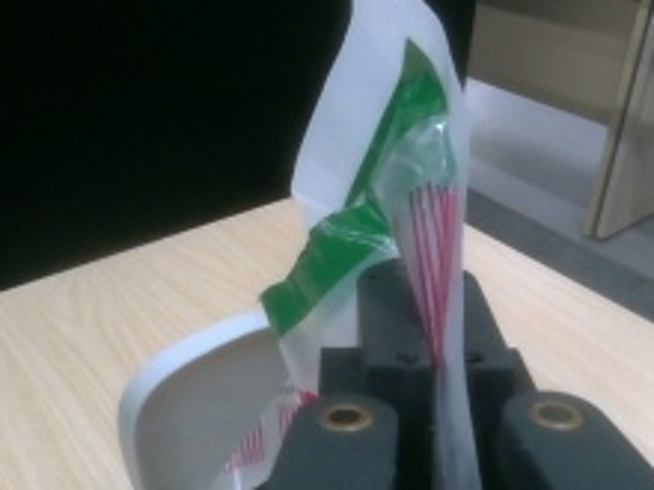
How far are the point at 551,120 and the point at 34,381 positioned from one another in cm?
245.6

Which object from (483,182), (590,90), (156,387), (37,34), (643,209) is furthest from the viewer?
(483,182)

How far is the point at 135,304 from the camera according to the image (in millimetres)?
526

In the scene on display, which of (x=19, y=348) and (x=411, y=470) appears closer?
(x=411, y=470)

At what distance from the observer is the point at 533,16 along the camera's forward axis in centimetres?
170.6

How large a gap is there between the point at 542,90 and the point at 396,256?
5.908 ft

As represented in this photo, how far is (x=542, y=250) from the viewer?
1773 millimetres

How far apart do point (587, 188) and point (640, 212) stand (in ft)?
0.78

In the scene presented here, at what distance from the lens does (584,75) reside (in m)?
1.66

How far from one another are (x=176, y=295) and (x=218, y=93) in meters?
0.40

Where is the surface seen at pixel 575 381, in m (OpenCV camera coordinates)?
(0.178, 0.098, 0.452)

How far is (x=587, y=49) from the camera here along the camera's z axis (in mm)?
1624

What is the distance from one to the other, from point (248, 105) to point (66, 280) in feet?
1.38

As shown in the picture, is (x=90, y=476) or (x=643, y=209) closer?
(x=90, y=476)

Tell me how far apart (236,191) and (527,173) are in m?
1.49

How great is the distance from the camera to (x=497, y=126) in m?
2.52

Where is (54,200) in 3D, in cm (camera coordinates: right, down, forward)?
(-32.3, -5.3, 78.1)

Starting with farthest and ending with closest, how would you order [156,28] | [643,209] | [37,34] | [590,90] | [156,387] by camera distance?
[643,209]
[590,90]
[156,28]
[37,34]
[156,387]

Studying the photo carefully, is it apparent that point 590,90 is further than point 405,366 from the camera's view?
Yes

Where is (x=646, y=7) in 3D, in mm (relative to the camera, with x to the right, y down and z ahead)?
(732, -543, 1464)

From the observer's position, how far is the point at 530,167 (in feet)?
7.28

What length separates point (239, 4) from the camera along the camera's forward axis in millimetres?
822

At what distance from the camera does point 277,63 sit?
2.943ft
